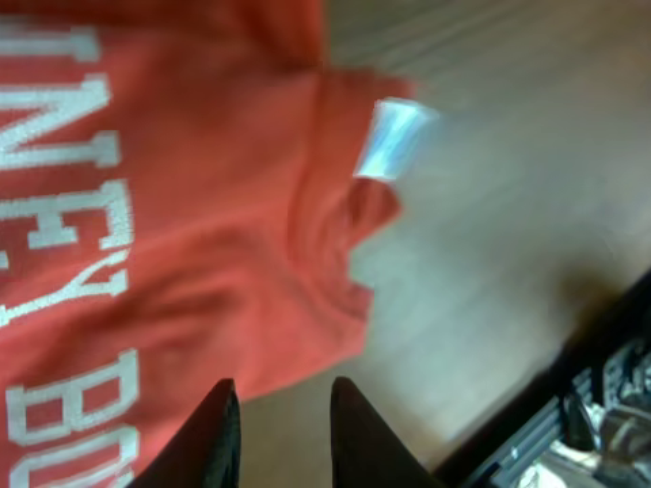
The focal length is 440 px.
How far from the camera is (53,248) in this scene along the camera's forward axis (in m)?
0.117

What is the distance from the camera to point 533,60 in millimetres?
294

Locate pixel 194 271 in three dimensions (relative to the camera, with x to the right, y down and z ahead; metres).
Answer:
(-0.047, 0.010, 0.155)

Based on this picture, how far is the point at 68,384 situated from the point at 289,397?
14.9 centimetres

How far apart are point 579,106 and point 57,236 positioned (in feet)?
1.154

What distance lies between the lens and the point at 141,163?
12.1 centimetres

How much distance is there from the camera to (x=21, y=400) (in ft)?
0.439

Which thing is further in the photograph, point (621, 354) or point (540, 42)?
point (621, 354)

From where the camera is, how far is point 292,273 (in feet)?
0.607

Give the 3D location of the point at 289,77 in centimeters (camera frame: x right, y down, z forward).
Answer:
(-1.2, -5.3, 13.9)

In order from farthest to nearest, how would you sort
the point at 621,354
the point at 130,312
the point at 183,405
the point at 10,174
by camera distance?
the point at 621,354 → the point at 183,405 → the point at 130,312 → the point at 10,174

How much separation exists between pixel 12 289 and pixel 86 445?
0.068 m

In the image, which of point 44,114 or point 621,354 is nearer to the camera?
point 44,114

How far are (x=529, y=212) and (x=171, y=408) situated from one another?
0.940 feet

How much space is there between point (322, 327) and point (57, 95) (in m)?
0.143

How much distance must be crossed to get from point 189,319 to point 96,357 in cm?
3.4

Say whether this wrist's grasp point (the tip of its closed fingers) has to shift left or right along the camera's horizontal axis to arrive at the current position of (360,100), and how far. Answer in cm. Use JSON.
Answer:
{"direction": "right", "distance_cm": 2.0}

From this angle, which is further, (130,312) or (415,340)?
(415,340)

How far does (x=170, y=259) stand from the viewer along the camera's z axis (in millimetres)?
147

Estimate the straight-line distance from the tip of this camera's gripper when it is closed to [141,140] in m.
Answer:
0.081

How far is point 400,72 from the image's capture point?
0.242m

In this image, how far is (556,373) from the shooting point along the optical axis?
1.403 feet

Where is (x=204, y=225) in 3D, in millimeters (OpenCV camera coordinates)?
(-41, -6, 144)

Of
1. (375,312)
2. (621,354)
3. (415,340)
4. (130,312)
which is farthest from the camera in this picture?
(621,354)

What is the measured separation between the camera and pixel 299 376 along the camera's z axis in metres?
0.210

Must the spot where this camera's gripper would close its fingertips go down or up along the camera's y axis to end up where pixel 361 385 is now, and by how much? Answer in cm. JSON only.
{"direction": "down", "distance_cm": 6.1}

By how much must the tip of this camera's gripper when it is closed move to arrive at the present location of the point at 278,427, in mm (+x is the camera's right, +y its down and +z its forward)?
(-20, 80, 175)
